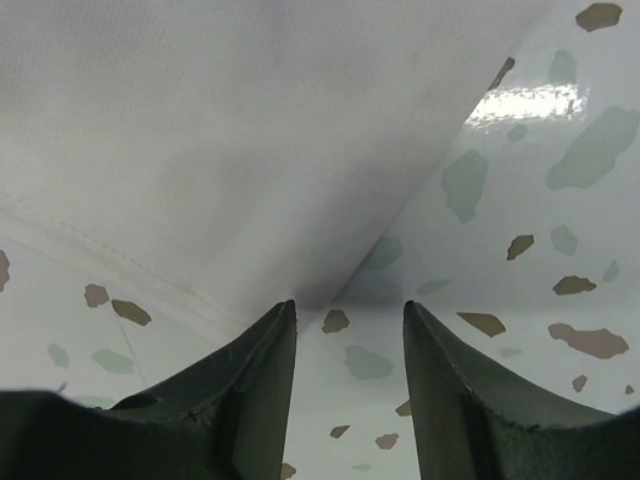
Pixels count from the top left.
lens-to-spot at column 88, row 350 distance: 18 cm.
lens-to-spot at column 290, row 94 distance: 13 cm.
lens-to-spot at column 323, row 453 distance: 20 cm.
